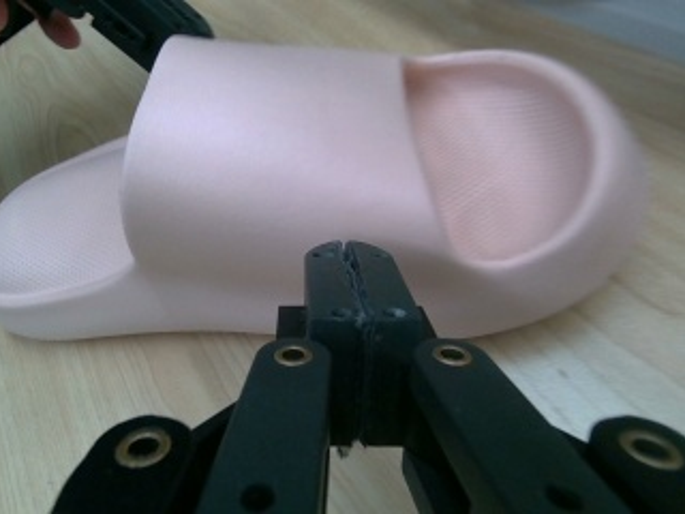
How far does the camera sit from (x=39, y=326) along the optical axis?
177 millimetres

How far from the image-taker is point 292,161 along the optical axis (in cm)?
12.1

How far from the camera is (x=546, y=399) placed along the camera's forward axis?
0.440 feet

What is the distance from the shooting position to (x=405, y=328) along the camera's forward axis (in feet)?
0.248

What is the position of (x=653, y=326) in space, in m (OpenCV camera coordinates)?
(0.087, 0.019, 0.136)

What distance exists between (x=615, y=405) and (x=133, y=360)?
0.162m

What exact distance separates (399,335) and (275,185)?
0.061 m

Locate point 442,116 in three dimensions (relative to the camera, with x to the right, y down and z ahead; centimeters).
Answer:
(3.3, -4.7, 16.0)

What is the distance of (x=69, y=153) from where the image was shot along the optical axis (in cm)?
26.1

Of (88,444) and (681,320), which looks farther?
(88,444)

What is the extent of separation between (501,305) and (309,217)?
5.3cm

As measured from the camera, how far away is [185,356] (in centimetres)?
17.2

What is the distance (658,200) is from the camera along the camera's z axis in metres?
0.154

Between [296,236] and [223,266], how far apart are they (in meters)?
0.031

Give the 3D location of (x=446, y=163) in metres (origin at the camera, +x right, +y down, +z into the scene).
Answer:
(0.034, -0.030, 0.155)

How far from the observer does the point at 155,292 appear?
15.5 centimetres

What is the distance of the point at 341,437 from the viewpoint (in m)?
0.080

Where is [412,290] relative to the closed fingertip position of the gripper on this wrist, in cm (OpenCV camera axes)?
(1.6, 0.2, 0.2)

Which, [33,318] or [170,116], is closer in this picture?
[170,116]

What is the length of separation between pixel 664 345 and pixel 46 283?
0.203m

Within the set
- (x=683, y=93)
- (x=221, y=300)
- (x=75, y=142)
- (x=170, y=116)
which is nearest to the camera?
(x=170, y=116)

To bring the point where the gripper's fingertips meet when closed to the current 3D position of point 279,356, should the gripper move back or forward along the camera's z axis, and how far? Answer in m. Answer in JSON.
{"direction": "back", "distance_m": 0.043}

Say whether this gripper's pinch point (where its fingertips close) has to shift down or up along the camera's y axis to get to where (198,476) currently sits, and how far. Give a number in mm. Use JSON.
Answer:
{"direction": "down", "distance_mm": 20}

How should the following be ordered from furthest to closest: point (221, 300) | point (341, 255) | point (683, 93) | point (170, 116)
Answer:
point (683, 93) > point (221, 300) > point (170, 116) > point (341, 255)

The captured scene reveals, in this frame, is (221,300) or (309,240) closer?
(309,240)

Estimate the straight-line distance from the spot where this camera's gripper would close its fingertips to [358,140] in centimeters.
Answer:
4.0

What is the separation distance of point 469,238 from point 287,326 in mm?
76
